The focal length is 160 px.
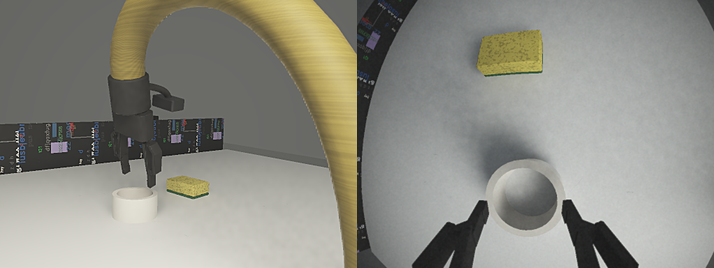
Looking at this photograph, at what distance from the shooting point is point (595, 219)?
0.664ft

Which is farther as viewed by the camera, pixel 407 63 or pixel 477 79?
pixel 407 63

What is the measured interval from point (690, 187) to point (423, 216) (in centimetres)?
50.0

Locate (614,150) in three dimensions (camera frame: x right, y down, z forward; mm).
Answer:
(112, 23, 211)

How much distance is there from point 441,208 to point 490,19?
1.255ft

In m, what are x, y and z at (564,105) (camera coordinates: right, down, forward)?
(0.042, -0.040, 0.229)

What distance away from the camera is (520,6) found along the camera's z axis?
0.266m

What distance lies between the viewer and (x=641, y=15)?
228 millimetres

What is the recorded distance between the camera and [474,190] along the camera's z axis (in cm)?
23.2

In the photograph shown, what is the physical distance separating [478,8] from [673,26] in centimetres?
44.6

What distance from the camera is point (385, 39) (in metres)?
0.324

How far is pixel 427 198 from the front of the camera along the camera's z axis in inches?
9.56

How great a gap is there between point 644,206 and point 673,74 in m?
0.233

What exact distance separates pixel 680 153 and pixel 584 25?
273 mm

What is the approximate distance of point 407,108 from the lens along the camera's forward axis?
0.276 m

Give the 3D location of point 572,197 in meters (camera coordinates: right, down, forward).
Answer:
(0.052, 0.088, 0.212)

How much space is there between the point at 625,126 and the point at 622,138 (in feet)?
0.060

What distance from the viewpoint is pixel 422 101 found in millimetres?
270

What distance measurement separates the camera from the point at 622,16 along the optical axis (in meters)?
0.234

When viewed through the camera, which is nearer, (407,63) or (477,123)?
(477,123)
